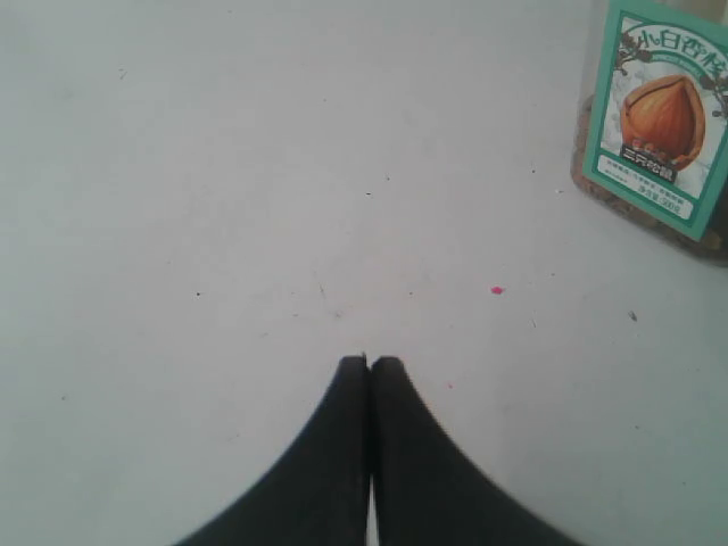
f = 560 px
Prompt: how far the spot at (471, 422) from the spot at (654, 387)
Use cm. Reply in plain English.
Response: The distance is about 7.4cm.

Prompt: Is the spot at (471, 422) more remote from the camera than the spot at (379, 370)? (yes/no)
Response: Yes.

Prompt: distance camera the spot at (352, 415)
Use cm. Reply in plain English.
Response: The spot at (352, 415) sits about 9.0cm away.

